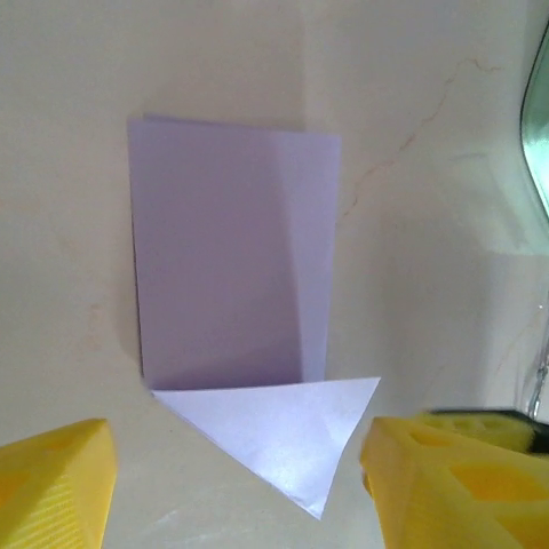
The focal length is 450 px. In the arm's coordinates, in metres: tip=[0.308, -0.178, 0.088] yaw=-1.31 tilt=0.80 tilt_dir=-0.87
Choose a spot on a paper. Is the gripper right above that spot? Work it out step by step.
Paper: at (236, 200)
Where the gripper would land: (90, 361)
Gap right in the image ~ 0.063 m
Gap up in the image ~ 0.053 m
Image right, in the arm's axes = (cos(yaw), sin(yaw)) = (cos(-1.31), sin(-1.31)) = (0.258, -0.966)
Image up, in the arm's axes = (-sin(yaw), cos(yaw)) = (0.966, 0.258)
Move = gap right * image right + gap up * image up = 0.063 * (0.258, -0.966) + 0.053 * (0.966, 0.258) = (0.067, -0.047) m
Target = tip + move = (0.308, -0.178) + (0.067, -0.047) = (0.375, -0.225) m
Distance to move = sqrt(0.067**2 + (-0.047)**2) = 0.082 m
Lined up (within 0.02 m)? 0.082 >= 0.02, so no
